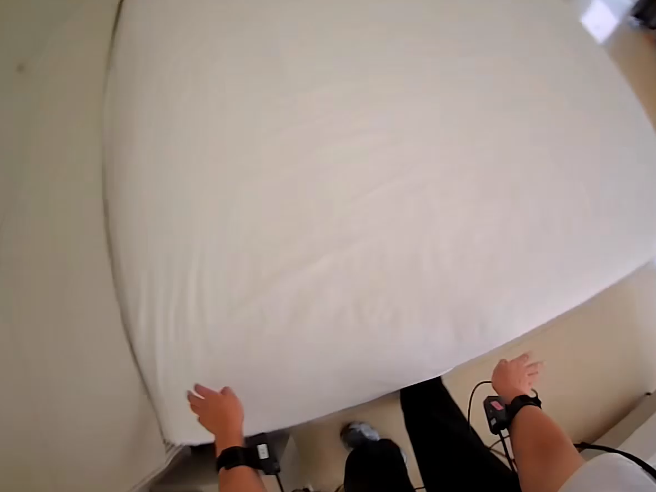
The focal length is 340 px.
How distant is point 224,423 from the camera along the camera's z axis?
516mm

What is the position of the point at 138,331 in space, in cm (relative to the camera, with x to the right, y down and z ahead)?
(-44.7, 19.6, 69.5)

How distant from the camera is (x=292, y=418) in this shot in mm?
663

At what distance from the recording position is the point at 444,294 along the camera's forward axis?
2.347 ft

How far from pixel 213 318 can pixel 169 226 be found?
24.7 cm

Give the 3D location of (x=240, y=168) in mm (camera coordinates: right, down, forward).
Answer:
(-219, -195, 822)

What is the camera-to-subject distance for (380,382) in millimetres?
690

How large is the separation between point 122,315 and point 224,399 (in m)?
0.358

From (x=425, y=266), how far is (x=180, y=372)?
0.599 meters

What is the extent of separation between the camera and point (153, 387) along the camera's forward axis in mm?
663

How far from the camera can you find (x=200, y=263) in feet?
2.372

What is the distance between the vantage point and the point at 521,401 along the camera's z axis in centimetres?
44.8

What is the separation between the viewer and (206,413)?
1.782ft

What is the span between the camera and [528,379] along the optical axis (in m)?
0.569

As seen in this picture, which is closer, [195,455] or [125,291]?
[125,291]

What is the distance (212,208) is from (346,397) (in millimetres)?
526

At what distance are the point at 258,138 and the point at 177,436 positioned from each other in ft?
2.578

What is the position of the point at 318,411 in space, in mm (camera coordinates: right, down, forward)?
(-21, 353, 670)

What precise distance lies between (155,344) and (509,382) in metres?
0.760
